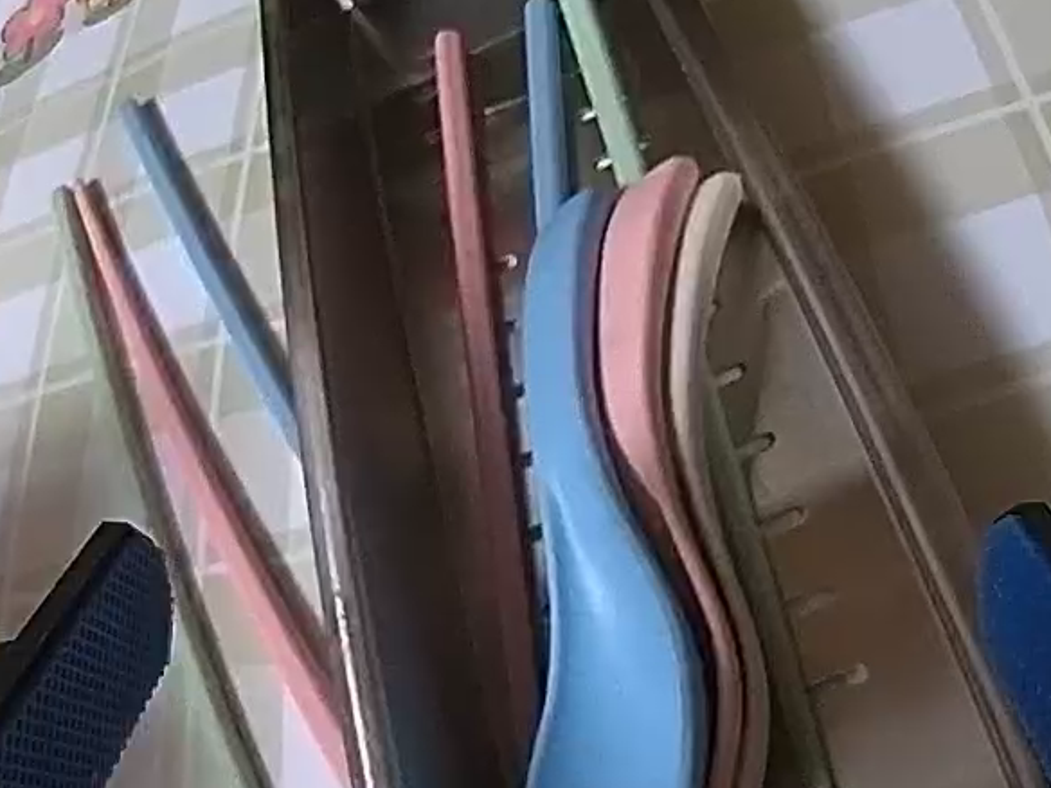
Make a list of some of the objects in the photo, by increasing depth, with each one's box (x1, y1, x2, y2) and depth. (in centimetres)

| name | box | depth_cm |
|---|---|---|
| pink chopstick | [432, 29, 538, 763] | 20.9 |
| pink chopstick | [72, 184, 351, 788] | 24.7 |
| blue chopstick | [121, 97, 301, 453] | 26.0 |

